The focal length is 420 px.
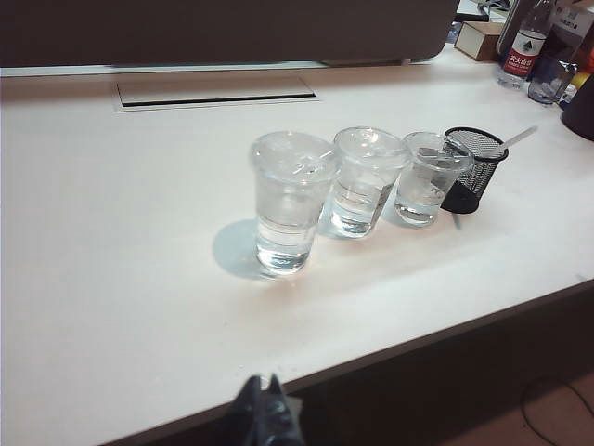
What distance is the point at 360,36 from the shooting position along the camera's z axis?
0.971 meters

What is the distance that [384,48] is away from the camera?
102.0cm

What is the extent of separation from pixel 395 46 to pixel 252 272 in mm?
776

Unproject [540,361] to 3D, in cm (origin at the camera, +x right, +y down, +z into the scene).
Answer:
(73.0, 42.7, 131.2)

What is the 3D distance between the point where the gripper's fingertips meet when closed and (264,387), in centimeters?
32.0

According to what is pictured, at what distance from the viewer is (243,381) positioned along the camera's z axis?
395 mm

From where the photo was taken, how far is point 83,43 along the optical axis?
0.763m

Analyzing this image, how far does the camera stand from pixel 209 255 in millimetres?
506

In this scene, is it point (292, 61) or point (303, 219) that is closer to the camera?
point (303, 219)

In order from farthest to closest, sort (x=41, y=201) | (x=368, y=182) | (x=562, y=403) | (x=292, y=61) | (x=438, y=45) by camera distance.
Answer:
(x=562, y=403) > (x=438, y=45) > (x=292, y=61) > (x=41, y=201) > (x=368, y=182)

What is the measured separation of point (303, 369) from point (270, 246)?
0.442ft

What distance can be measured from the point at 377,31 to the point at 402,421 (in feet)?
3.200

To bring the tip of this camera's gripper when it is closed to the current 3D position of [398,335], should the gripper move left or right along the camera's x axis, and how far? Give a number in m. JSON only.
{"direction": "right", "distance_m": 0.111}

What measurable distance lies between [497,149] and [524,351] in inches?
38.56

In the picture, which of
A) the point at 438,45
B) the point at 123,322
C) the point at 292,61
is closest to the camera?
the point at 123,322

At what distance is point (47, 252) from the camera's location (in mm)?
475

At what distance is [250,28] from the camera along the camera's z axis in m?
0.862

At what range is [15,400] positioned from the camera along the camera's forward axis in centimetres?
35.4

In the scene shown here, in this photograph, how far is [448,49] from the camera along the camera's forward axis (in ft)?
4.042

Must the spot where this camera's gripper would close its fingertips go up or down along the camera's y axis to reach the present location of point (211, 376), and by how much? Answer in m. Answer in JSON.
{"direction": "down", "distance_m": 0.104}

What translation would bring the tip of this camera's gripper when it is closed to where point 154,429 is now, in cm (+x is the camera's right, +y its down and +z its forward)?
(-11.7, 13.4, 26.0)

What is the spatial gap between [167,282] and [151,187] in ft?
0.576

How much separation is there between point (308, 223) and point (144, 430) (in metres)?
0.238

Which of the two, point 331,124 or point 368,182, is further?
point 331,124

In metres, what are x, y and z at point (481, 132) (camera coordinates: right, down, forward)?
(0.264, -0.137, 0.634)

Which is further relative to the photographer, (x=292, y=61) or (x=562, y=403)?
(x=562, y=403)

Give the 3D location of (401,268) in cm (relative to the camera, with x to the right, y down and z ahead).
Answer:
(12.3, 5.6, 53.6)
